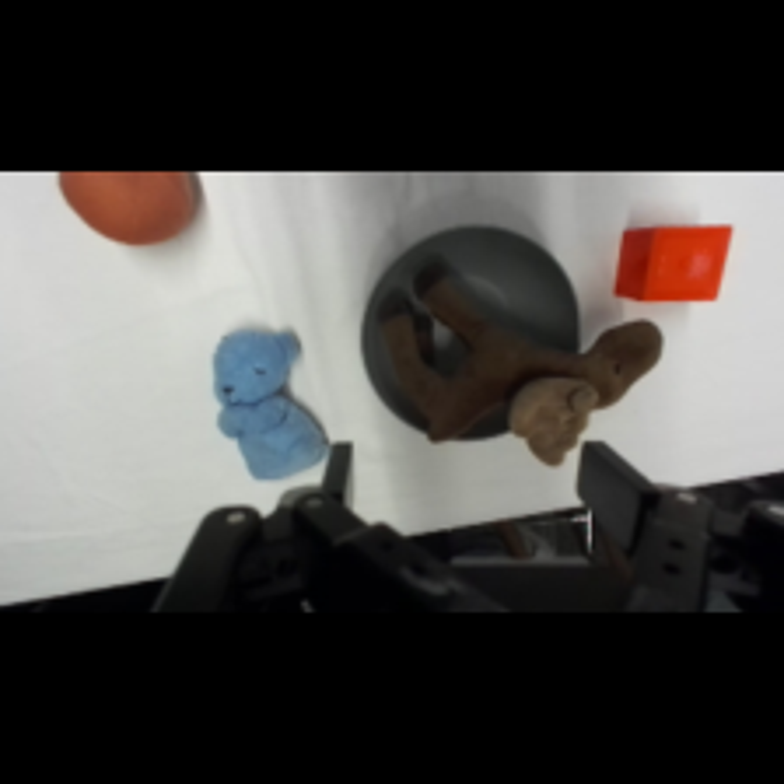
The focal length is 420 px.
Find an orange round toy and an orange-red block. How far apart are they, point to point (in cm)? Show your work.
Orange round toy: pixel (131, 208), depth ≈ 32.3 cm
Orange-red block: pixel (684, 264), depth ≈ 32.5 cm
Difference in the image plane ≈ 42.6 cm
Depth difference = 32.5 - 32.3 = 0.2 cm
Straight-line distance = √(difference in the image plane² + depth difference²) = √(42.6² + 0.2²) = 42.6 cm
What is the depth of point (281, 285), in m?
0.40
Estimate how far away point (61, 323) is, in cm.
42.2
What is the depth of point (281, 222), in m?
0.38
